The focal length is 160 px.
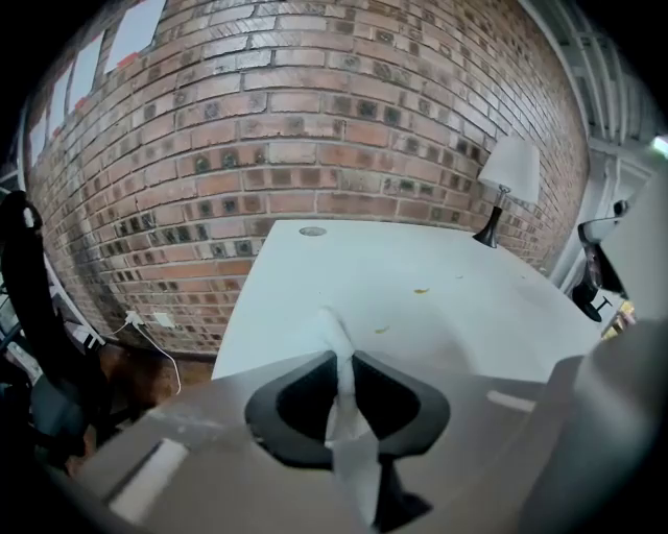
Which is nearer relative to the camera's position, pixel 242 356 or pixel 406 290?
pixel 242 356

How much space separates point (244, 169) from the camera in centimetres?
30.6

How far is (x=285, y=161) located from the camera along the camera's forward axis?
31.8 cm

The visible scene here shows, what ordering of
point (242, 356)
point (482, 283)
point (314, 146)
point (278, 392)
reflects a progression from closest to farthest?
1. point (278, 392)
2. point (242, 356)
3. point (482, 283)
4. point (314, 146)

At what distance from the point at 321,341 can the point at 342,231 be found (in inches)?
10.70

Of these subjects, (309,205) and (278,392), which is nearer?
(278,392)

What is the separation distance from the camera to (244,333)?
0.411 ft

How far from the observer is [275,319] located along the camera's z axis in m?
0.14

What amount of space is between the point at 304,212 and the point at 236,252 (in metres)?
0.23

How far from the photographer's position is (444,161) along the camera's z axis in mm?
374

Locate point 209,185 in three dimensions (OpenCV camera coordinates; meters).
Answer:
(-0.327, -0.217, 0.301)

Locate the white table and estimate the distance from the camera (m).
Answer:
(449,272), 0.244 m

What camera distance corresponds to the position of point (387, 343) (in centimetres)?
13.1

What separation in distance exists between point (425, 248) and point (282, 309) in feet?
1.00

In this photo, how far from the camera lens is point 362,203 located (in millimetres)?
417

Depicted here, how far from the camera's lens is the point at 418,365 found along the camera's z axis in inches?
4.47

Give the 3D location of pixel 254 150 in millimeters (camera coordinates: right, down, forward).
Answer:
(-199, -280, 288)

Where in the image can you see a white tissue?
[336, 333]

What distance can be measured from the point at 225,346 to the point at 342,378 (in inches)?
3.96
